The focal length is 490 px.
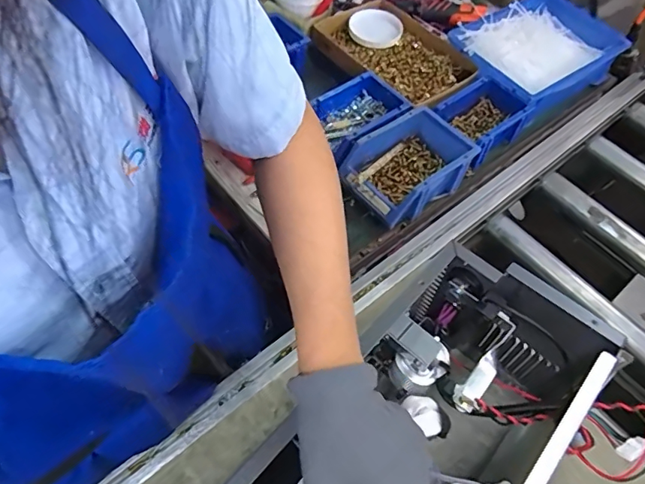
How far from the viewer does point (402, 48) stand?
90.0 centimetres

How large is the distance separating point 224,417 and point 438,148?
0.50 meters

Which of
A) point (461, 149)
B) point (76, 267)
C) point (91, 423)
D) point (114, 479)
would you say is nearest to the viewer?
point (76, 267)

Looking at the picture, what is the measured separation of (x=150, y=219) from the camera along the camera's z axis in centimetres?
28.8

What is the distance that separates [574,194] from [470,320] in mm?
359

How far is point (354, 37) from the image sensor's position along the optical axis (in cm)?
89.8

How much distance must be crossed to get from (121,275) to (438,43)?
31.11 inches

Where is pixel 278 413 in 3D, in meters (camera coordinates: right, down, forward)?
(-0.053, 0.208, 0.593)

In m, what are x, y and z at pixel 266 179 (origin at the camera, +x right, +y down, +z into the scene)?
(-0.044, -0.049, 0.386)

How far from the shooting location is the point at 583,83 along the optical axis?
90.8 centimetres

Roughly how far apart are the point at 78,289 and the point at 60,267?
0.03m

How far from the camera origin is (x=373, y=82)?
79.4 cm

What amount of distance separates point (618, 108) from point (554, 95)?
0.504 feet

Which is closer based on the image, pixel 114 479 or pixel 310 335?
pixel 310 335

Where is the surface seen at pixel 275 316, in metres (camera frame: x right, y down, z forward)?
(-0.071, 0.115, 0.751)

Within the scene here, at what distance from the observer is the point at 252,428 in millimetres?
578

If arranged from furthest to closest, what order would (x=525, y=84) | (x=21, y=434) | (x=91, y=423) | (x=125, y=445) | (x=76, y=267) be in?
(x=525, y=84) → (x=125, y=445) → (x=91, y=423) → (x=21, y=434) → (x=76, y=267)

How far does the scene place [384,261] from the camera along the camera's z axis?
28.59 inches

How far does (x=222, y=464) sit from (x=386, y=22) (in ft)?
2.61

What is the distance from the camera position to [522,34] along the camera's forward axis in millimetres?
896

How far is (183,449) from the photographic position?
22.33 inches

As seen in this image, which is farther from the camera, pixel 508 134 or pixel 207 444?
pixel 508 134

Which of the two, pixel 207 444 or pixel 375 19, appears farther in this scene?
pixel 375 19
